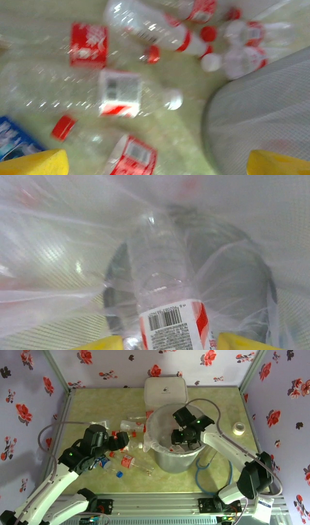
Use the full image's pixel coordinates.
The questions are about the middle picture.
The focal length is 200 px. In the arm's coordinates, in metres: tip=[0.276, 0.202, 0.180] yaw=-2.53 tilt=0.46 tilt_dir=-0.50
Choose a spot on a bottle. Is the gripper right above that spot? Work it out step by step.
Bottle: pixel (173, 332)
Spot straight below the gripper: (189, 305)
Error right in the picture ~ -0.012 m
Error up in the picture ~ -0.019 m
Picture right, in the arm's axes = (cos(yaw), sin(yaw)) = (cos(-2.53), sin(-2.53)) = (-0.819, -0.574)
Picture up, in the arm's axes = (-sin(yaw), cos(yaw)) = (0.574, -0.819)
Move = error right * picture right + error up * picture up = -0.012 * (-0.819, -0.574) + (-0.019) * (0.574, -0.819) = (-0.001, 0.022) m
New position = tip + move = (0.276, 0.202) + (-0.001, 0.022) = (0.275, 0.224) m
Distance to move = sqrt((-0.001)**2 + 0.022**2) = 0.022 m
Lined up (within 0.02 m)? 0.022 >= 0.02, so no
